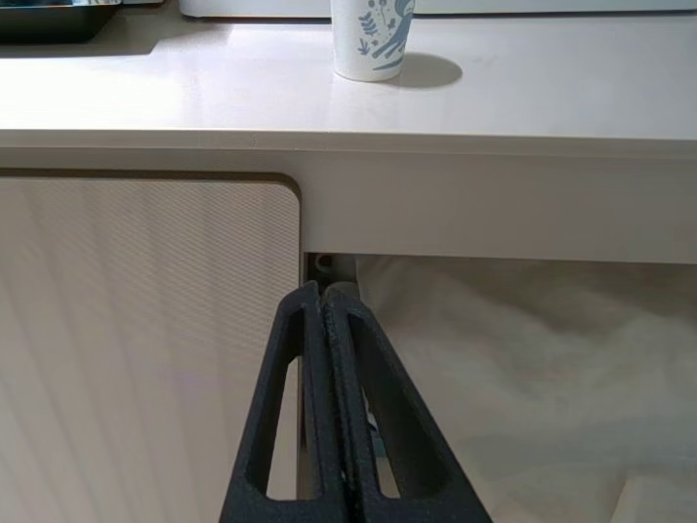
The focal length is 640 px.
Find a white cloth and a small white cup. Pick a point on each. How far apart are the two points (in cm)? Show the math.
White cloth: pixel (659, 396), depth ≈ 70.4 cm
Small white cup: pixel (372, 40), depth ≈ 45.8 cm
Gap in the image plane ≈ 45.9 cm
Depth gap = 70.4 - 45.8 = 24.6 cm
Straight-line distance = sqrt(gap in the image plane^2 + depth gap^2) = sqrt(45.9^2 + 24.6^2) = 52.1 cm
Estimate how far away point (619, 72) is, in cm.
48.9
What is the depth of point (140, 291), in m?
0.523
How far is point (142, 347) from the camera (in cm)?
56.9
